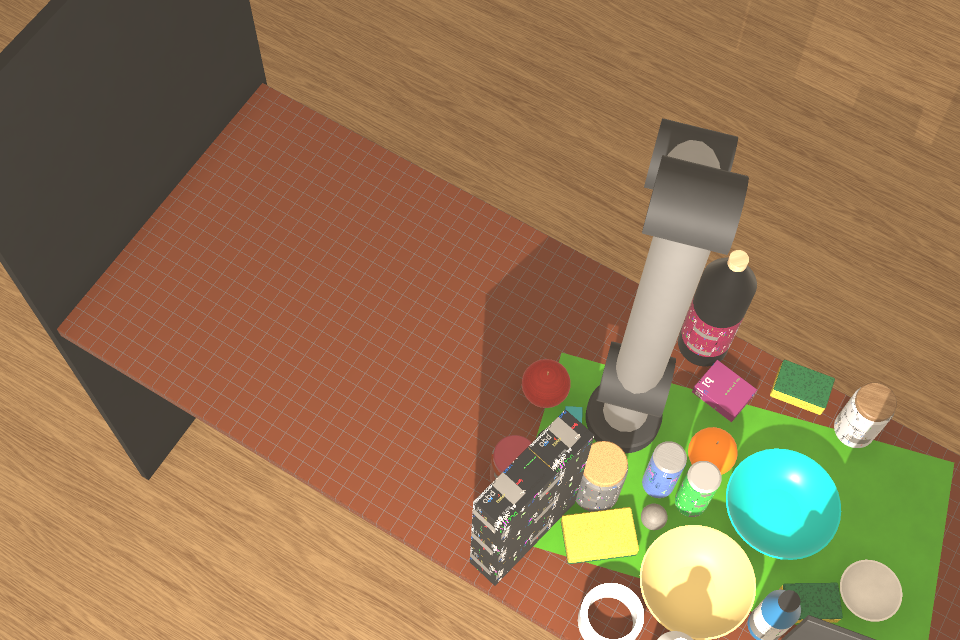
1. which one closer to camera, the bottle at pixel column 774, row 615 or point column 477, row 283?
Pretty sure it's the bottle at pixel column 774, row 615.
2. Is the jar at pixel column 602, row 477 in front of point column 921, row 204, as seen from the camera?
Yes
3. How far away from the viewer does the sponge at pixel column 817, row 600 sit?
I'd estimate 2.03 m.
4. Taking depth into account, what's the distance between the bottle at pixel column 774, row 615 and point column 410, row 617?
1.10 m or so.
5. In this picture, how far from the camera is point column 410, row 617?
Estimated at 2.83 m.
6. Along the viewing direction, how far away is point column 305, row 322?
2.26 m.
